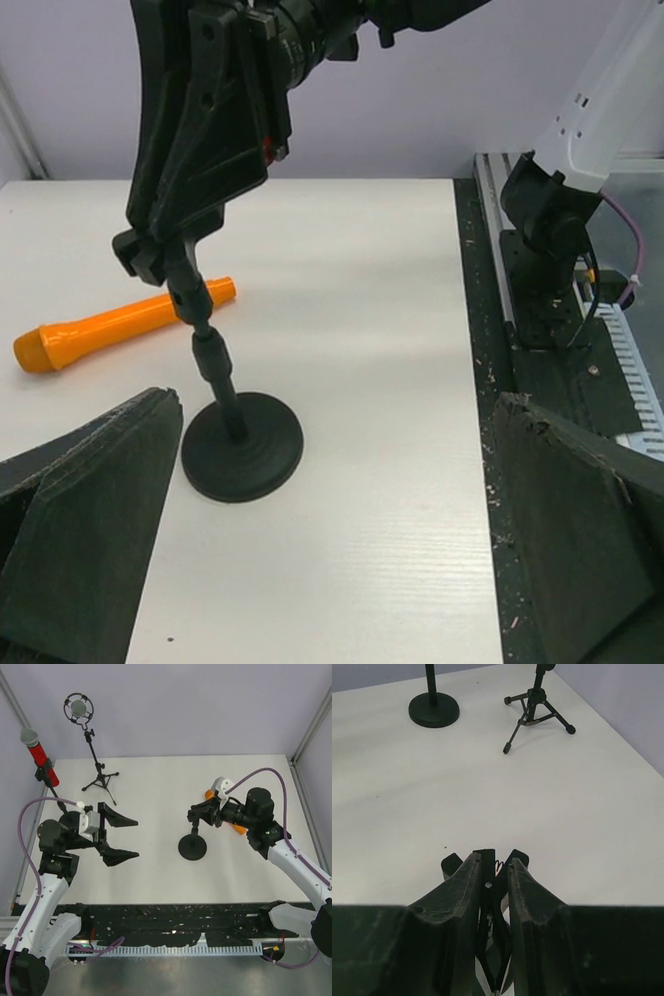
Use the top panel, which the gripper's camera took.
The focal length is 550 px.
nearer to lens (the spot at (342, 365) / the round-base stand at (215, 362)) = The round-base stand at (215, 362).
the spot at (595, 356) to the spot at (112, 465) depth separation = 16.9in.
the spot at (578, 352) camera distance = 21.3in.
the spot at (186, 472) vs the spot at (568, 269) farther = The spot at (568, 269).
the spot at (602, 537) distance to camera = 3.4in.
